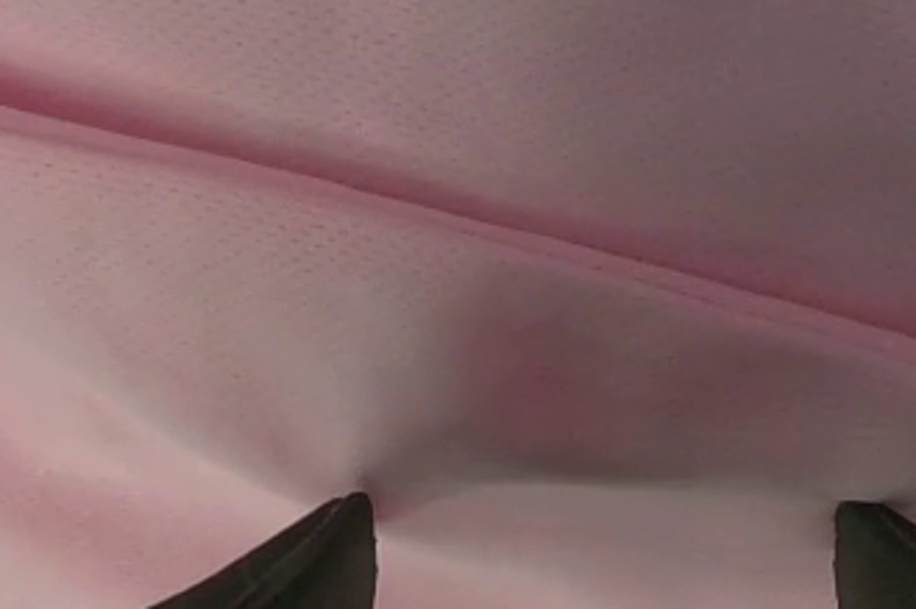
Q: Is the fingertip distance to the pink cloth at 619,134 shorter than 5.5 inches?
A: yes
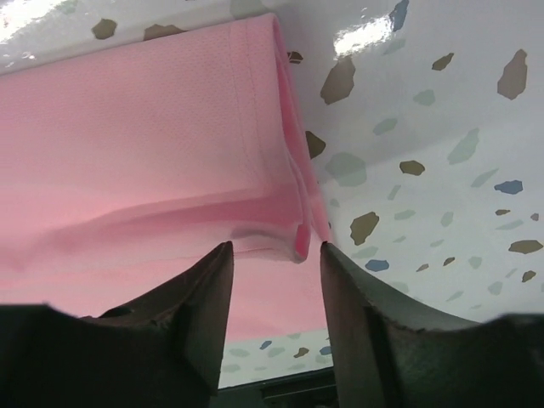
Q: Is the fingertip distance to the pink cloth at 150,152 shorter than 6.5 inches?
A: yes
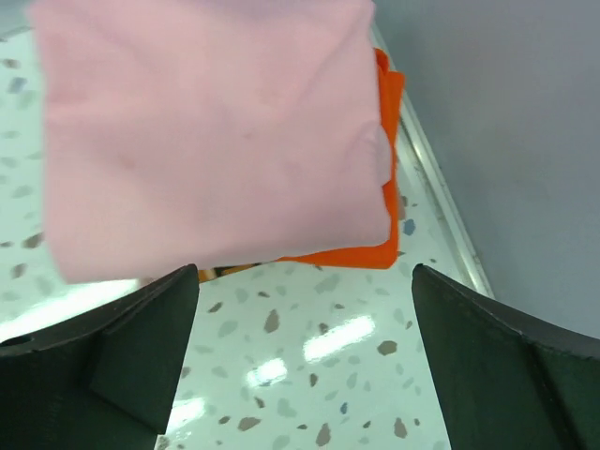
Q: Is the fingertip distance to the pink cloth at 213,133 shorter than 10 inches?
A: yes
